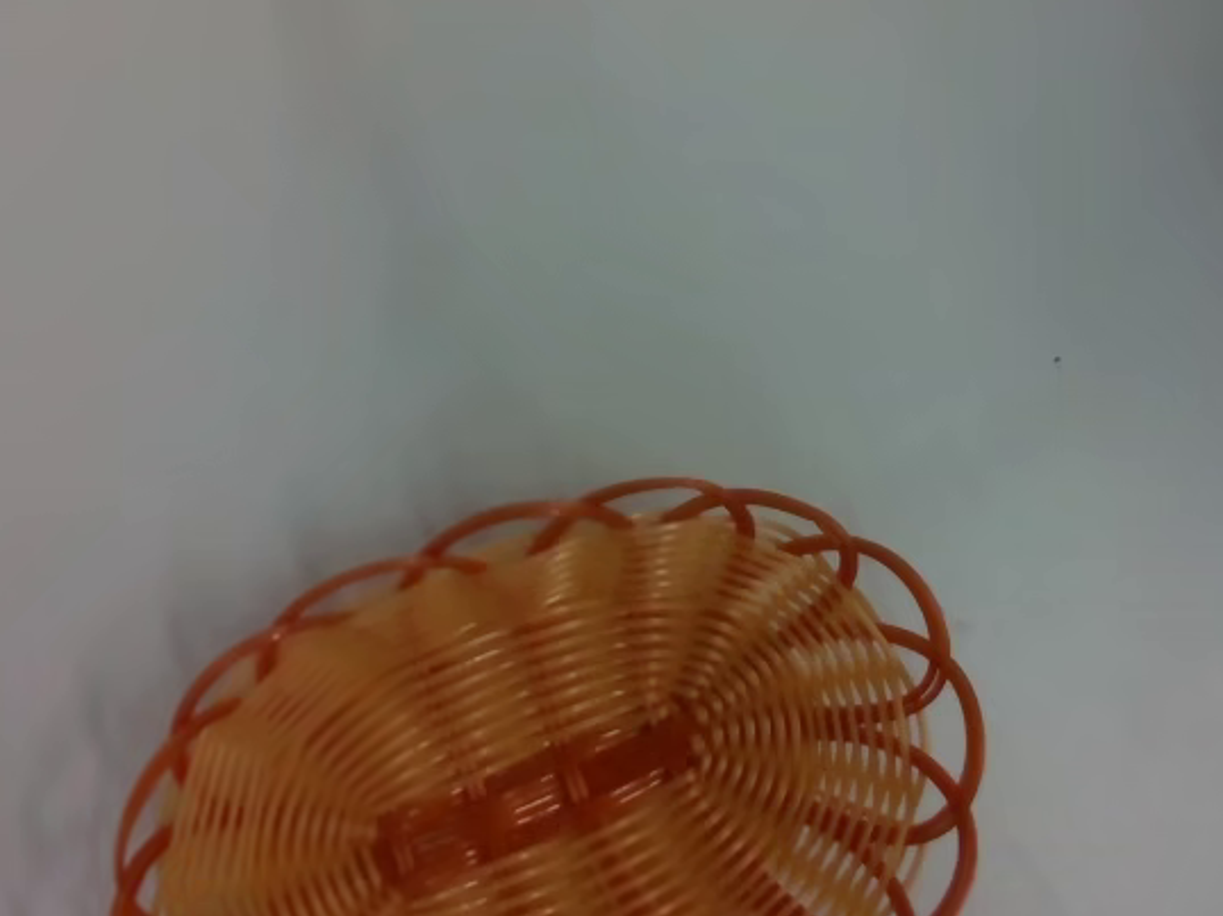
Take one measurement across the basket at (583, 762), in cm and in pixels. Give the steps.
True span ≈ 18.0 cm
Edge pixels: (157, 752), (980, 752)
Span in pixels = 980 − 157 = 823 px
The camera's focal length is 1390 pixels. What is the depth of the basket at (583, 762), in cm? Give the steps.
Distance from the camera = focal length × true span ÷ span in pixels = 1390 × 18.0 ÷ 823 = 30.4 cm
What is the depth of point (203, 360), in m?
0.30
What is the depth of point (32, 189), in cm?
29.8
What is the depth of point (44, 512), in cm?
30.2
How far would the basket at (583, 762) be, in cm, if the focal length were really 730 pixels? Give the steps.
Distance from the camera = focal length × true span ÷ span in pixels = 730 × 18.0 ÷ 823 = 16.0 cm
